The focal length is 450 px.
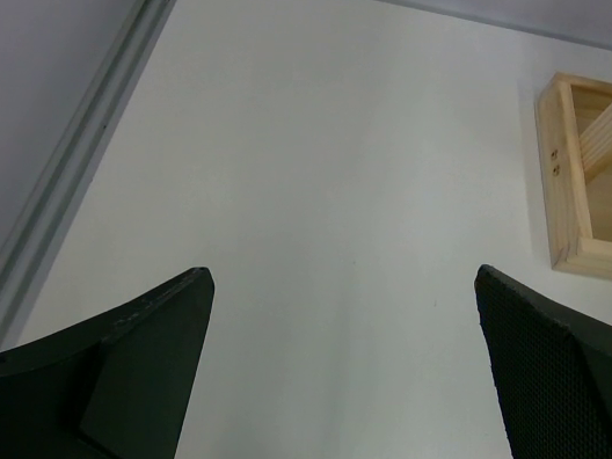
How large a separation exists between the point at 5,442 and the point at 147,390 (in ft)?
0.138

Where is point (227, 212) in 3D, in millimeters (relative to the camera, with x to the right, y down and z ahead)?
(-76, -17, 453)

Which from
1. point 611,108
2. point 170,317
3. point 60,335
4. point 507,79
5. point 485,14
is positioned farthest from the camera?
point 485,14

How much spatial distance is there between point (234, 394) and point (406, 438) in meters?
0.146

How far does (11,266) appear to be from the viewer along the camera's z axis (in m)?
0.431

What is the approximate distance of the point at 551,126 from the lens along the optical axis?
1.643 feet

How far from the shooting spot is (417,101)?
0.539 meters

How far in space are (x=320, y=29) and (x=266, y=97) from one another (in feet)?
0.460

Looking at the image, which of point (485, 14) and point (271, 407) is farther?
point (485, 14)

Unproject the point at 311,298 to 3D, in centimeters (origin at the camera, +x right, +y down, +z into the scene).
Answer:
(0.5, 6.3, 41.9)

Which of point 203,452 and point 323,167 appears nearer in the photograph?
point 203,452

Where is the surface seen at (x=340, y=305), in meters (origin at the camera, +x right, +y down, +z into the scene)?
(0.032, 0.070, 0.418)

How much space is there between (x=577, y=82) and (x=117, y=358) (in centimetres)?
57.9

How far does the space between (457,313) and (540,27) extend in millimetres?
481

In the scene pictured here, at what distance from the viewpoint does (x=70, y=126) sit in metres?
0.509

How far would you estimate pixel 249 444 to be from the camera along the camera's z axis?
362mm

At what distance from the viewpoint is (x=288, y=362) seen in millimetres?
392

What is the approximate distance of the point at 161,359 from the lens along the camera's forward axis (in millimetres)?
113

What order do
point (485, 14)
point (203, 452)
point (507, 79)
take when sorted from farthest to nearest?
point (485, 14) → point (507, 79) → point (203, 452)

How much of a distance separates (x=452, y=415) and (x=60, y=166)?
453 millimetres

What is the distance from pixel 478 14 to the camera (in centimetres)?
63.6

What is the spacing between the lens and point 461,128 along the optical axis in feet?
1.723
